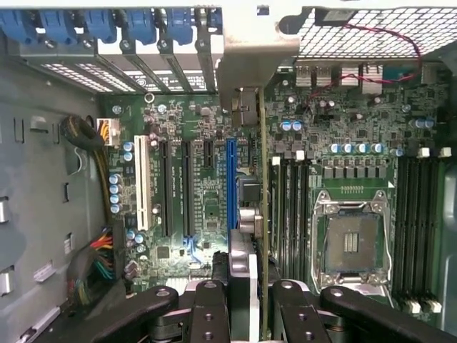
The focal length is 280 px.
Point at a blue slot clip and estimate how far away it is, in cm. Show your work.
Pixel: (136, 25)
Edge pixels: (127, 28), (154, 24)
Size in pixels = √((154 - 127)² + (28 - 24)²) = 27 px
Actual size ≈ 1.4 cm
Depth = focal length × actual size / size in pixels = 280 × 1.4 / 27 = 14.5 cm
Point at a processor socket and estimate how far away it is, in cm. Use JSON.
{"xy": [353, 239], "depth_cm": 27.2}
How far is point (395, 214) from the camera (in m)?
0.271
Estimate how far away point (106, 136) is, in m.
0.234
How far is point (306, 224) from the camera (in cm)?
26.7
